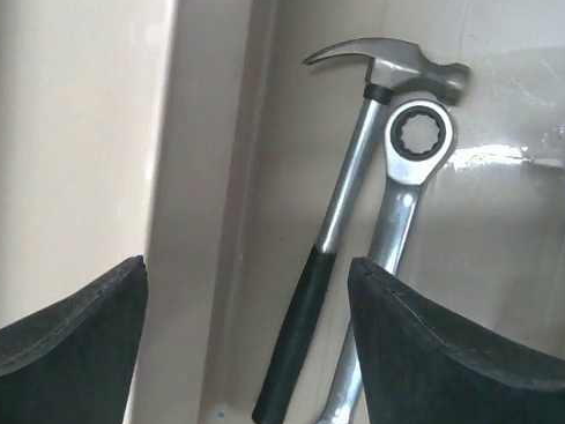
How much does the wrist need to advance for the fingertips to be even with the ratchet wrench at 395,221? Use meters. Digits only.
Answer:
0.088
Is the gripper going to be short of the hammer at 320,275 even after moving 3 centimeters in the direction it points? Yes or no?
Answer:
Yes.
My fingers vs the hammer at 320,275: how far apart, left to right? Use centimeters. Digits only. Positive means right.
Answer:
4.9
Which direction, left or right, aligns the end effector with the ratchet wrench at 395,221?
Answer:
right
